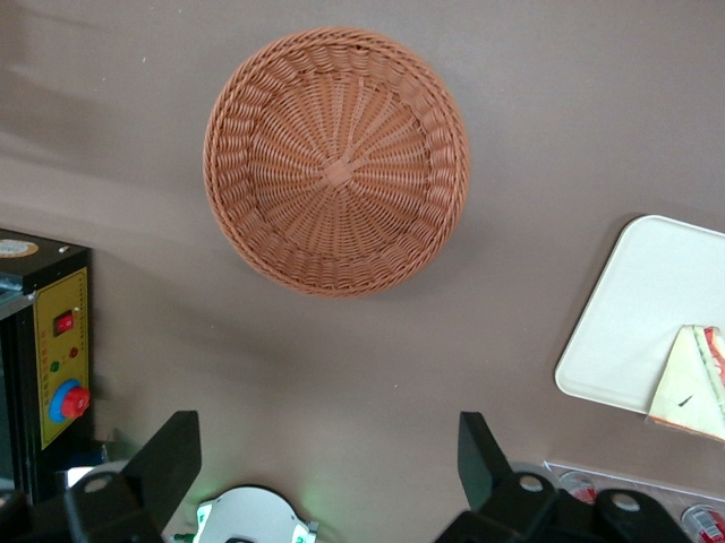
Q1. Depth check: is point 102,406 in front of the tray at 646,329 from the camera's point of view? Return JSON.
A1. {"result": false}

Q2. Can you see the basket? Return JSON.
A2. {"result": true}

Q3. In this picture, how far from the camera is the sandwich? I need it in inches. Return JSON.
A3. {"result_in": 22.0}

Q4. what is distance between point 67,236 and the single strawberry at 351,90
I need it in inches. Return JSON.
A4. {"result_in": null}

